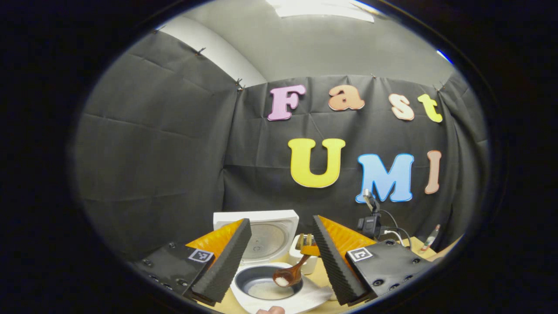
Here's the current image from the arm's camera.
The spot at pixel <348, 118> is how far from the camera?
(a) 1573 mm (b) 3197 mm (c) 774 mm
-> c
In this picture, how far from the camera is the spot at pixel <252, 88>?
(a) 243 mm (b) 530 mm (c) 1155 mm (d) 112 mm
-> c
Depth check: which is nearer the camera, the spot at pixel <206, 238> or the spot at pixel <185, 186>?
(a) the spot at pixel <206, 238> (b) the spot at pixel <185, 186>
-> a
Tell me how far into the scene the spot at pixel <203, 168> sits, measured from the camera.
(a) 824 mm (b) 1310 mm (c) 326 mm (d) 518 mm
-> a
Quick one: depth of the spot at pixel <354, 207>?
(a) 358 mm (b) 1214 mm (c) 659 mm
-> c
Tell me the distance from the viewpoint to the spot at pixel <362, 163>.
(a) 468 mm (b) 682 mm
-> b
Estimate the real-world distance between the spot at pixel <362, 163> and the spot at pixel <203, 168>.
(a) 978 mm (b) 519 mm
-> a
